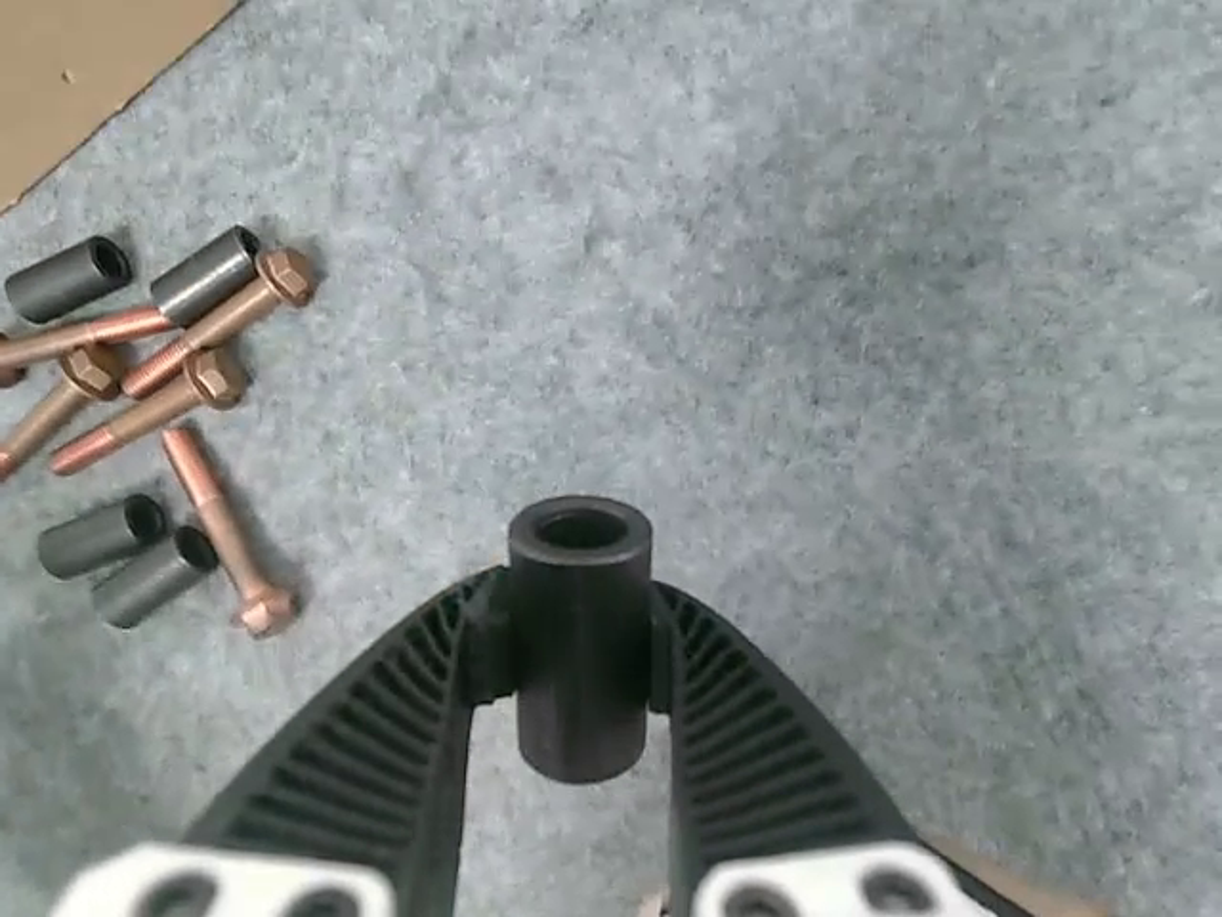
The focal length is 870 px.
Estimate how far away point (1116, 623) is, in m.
0.23
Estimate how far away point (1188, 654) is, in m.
0.22
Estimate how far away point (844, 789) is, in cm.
8.7
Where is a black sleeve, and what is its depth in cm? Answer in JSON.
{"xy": [579, 669], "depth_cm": 11.9}
